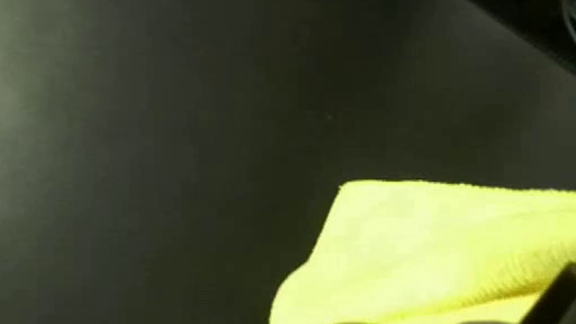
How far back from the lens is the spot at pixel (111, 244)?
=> about 31.2 centimeters
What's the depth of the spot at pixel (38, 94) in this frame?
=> about 32.3 centimeters
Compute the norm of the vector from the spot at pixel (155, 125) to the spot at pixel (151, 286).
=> about 5.9 centimeters
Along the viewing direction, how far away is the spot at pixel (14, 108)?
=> about 32.4 centimeters
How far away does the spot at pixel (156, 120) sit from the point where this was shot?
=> about 31.6 centimeters
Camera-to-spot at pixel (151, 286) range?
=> about 30.9 centimeters
